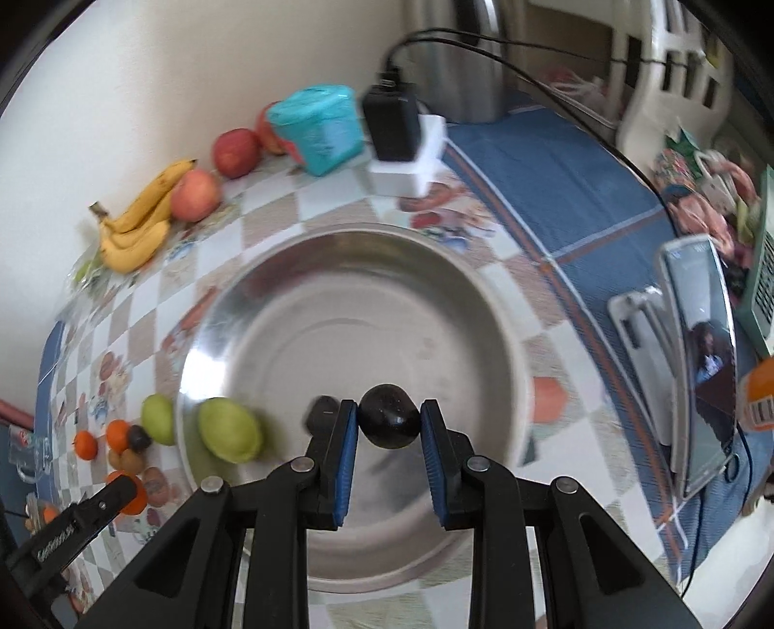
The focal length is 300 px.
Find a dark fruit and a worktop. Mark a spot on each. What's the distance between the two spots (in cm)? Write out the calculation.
Dark fruit: pixel (388, 422), depth ~ 11.0 cm
Worktop: pixel (310, 213), depth ~ 26.1 cm
Offset across the image ~ 16.5 cm
Depth offset = 26.1 - 11.0 = 15.1 cm
Distance = sqrt(offset across the image**2 + depth offset**2) = sqrt(16.5**2 + 15.1**2) = 22.4 cm
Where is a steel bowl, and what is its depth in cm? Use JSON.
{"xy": [465, 310], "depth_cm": 17.2}
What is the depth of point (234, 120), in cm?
32.2
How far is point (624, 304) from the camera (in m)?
0.160
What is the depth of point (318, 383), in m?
0.192
